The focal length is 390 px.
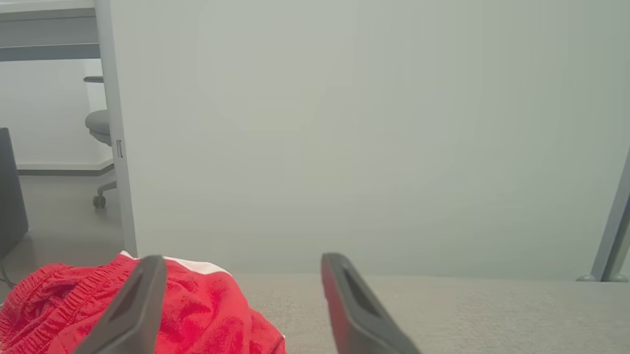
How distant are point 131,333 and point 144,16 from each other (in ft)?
2.455

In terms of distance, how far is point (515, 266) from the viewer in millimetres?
836

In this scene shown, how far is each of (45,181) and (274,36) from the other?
8.196 ft

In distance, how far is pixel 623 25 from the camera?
745 millimetres

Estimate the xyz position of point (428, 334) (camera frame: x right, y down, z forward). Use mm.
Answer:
(107, 149, 373)

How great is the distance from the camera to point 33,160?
273.9cm

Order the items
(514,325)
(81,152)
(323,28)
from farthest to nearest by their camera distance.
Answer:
1. (81,152)
2. (323,28)
3. (514,325)

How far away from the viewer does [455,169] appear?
0.787 m

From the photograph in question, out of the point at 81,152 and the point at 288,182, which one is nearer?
the point at 288,182

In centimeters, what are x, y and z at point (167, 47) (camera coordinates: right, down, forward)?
(-26.4, -23.4, 70.7)

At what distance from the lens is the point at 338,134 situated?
2.494 feet

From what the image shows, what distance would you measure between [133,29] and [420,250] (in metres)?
0.687

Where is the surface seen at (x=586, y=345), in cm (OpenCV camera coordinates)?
(24.8, 15.4, 37.2)

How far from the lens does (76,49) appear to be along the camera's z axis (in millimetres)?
799

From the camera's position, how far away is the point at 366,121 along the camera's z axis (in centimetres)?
75.8

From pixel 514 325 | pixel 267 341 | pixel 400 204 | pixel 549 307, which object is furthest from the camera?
pixel 400 204

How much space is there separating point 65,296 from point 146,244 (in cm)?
55.6

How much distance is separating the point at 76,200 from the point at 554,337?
236.6cm

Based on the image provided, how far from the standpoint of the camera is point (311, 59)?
2.390 feet

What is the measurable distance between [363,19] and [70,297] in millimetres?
637

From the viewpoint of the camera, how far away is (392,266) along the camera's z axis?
82.3 centimetres

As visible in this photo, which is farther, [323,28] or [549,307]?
[323,28]

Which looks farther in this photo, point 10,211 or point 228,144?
point 10,211
